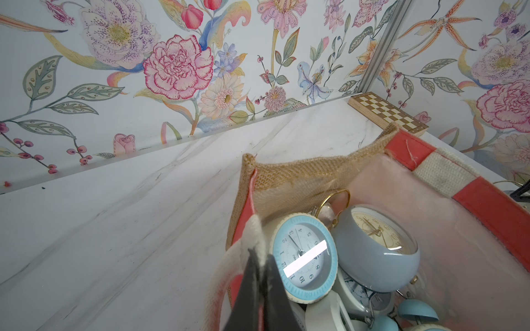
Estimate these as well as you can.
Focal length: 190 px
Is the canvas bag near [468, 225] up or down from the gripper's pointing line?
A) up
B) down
B)
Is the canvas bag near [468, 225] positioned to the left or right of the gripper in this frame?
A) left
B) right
B)
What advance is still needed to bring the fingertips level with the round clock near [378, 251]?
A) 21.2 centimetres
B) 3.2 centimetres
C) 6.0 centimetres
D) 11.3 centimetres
C)
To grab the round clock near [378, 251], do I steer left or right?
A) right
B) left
A)
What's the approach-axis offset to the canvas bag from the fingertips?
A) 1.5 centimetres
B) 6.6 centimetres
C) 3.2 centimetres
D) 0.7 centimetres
B)
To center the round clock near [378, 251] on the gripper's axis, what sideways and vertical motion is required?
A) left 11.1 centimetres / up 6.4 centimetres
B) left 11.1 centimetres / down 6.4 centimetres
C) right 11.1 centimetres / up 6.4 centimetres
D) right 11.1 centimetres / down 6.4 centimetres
D)
